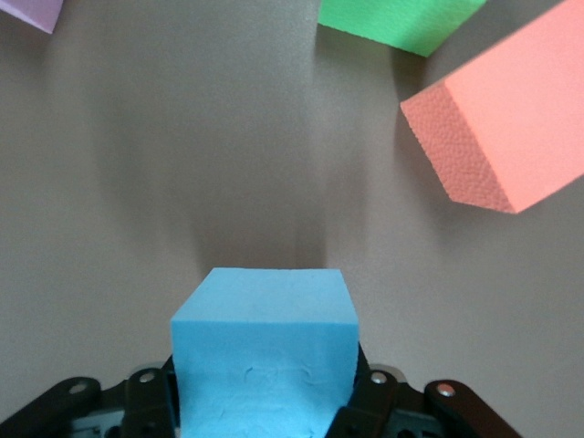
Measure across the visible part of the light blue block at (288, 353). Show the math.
Real span ≈ 5.8 cm
Opposite edges: (173, 353), (357, 353)
Span in pixels = 357 - 173 = 184 px
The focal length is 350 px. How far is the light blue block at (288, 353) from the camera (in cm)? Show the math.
Distance = focal length · real span / span in pixels = 350 · 5.8 / 184 = 11.0 cm
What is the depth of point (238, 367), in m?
0.111
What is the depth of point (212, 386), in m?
0.112
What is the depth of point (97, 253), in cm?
19.9
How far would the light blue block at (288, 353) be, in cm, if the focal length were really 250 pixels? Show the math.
Distance = focal length · real span / span in pixels = 250 · 5.8 / 184 = 7.9 cm
